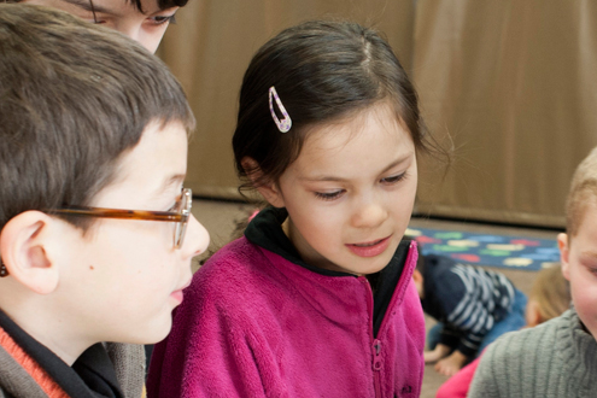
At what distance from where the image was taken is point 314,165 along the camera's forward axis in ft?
5.05

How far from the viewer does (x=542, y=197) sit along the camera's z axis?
673cm

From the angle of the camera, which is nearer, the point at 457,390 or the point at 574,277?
the point at 574,277

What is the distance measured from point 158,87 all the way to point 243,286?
56 centimetres

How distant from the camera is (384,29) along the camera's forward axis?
700 centimetres

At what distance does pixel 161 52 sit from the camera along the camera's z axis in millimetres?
7666

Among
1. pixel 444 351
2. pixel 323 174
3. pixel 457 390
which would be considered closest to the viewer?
pixel 323 174

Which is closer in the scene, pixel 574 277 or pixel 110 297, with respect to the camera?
pixel 110 297

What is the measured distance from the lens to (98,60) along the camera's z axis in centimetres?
98

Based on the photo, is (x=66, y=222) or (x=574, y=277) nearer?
(x=66, y=222)

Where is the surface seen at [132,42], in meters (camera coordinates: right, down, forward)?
(-0.15, -0.14, 1.03)

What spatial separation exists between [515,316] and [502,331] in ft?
0.52

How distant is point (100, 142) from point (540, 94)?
5990 mm

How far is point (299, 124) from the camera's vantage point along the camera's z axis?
5.07 feet

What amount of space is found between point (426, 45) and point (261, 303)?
222 inches

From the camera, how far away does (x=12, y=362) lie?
90 cm

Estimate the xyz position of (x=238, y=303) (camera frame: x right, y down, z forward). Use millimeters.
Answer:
(-81, 140, 1488)

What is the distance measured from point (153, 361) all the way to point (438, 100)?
571 centimetres

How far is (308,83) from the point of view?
1.55m

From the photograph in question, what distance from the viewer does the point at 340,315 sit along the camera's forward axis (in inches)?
61.4

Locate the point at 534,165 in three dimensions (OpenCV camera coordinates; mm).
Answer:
(1439, -200, 6738)

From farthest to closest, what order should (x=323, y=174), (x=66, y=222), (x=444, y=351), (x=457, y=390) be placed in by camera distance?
(x=444, y=351) → (x=457, y=390) → (x=323, y=174) → (x=66, y=222)

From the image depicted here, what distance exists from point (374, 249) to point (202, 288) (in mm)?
247
